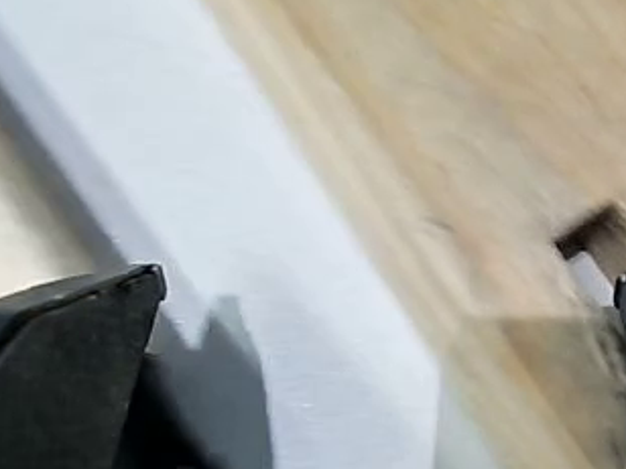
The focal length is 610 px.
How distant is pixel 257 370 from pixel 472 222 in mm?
52

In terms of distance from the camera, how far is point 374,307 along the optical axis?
0.403 feet

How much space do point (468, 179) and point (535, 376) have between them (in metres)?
0.033

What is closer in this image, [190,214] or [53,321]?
[53,321]

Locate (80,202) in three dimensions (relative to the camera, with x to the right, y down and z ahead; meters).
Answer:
(-0.046, -0.006, 0.133)

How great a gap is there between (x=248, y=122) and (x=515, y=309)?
7.7 centimetres

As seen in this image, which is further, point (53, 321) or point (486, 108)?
point (486, 108)

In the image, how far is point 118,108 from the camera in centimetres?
14.3

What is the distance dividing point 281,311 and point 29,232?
4.5cm

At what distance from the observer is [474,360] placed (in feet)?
0.284

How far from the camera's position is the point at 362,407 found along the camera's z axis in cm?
11.6

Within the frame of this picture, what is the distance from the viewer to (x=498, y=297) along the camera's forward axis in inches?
3.49

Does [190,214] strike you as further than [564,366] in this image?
Yes

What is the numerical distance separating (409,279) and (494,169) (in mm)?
23

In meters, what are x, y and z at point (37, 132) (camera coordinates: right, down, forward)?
(-0.056, -0.021, 0.140)

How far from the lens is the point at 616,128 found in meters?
0.109

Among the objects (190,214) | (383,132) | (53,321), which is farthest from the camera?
(190,214)

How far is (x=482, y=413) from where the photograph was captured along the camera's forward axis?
3.41 inches

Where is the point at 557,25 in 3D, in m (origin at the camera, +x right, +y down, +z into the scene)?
(0.048, -0.041, 0.117)

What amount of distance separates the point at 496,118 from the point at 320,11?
3.6 cm

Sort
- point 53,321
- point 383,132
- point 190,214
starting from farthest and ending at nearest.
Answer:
1. point 190,214
2. point 383,132
3. point 53,321

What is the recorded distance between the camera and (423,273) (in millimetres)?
93

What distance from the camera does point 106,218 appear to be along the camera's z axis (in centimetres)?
13.2
